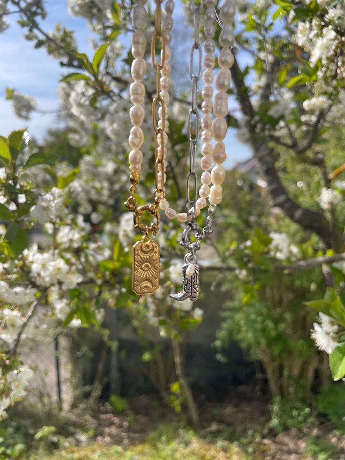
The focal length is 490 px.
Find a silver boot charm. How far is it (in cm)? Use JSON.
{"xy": [188, 284], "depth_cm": 20.5}
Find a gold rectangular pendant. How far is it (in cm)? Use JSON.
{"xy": [145, 267], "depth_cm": 20.8}
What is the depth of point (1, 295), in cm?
25.6
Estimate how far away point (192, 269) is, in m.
0.204
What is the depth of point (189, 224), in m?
0.206
